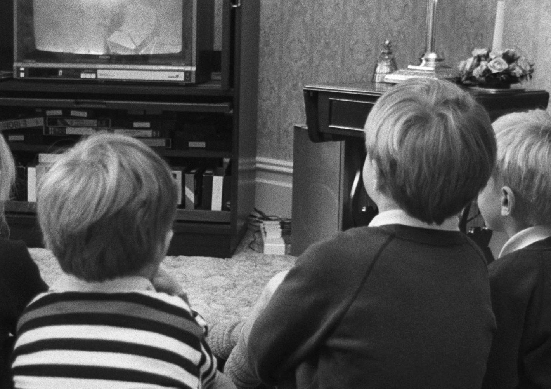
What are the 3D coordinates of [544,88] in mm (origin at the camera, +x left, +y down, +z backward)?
(-871, -342, -3346)

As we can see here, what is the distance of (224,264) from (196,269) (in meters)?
0.13

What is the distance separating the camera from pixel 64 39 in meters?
3.61

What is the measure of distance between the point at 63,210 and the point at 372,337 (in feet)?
1.60

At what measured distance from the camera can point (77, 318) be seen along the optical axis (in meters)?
1.39

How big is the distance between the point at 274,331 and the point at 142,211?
317 millimetres

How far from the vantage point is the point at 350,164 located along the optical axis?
336 cm

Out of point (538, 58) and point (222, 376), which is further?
point (538, 58)

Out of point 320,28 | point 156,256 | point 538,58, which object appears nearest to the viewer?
point 156,256

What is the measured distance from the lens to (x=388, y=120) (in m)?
1.56

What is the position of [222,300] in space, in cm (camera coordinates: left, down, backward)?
(15, 31, -296)

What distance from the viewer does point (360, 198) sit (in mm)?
3374

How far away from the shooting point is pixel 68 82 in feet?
11.6

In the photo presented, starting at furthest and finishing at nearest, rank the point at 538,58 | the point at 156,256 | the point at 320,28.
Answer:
the point at 320,28 > the point at 538,58 > the point at 156,256

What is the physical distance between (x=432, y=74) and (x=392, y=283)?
70.2 inches

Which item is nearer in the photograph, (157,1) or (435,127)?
(435,127)

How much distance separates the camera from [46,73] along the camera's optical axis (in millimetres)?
3592

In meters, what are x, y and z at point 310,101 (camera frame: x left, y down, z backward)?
(-0.11, -0.30, -3.29)

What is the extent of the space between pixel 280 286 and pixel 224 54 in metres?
1.98

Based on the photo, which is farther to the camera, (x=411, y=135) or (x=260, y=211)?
(x=260, y=211)

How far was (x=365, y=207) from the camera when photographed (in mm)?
3366

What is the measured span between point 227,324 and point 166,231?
74 centimetres

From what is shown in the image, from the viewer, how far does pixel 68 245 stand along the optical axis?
138 centimetres
